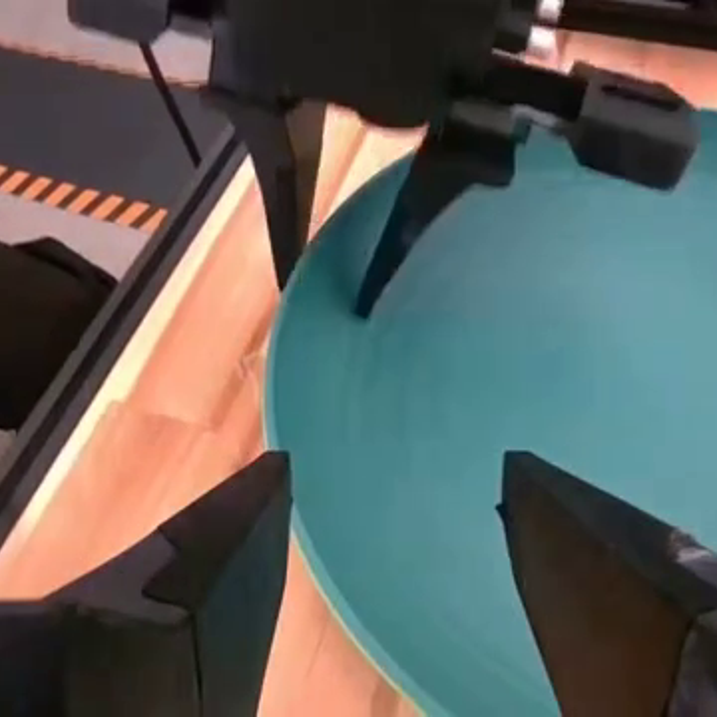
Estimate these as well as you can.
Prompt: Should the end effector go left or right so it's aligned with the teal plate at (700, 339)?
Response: right

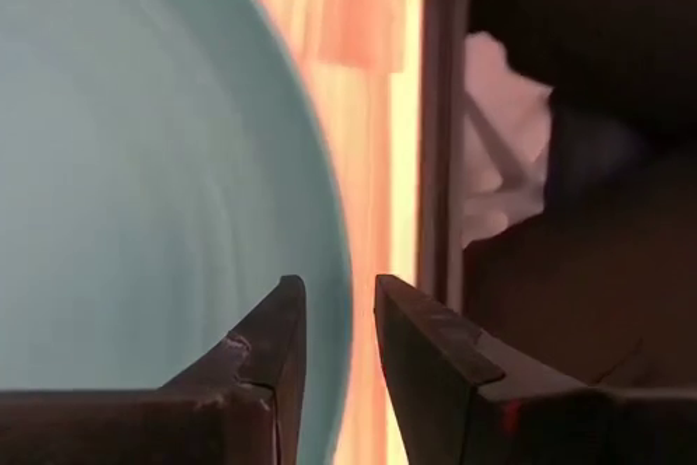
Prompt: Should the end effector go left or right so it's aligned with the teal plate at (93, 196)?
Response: left

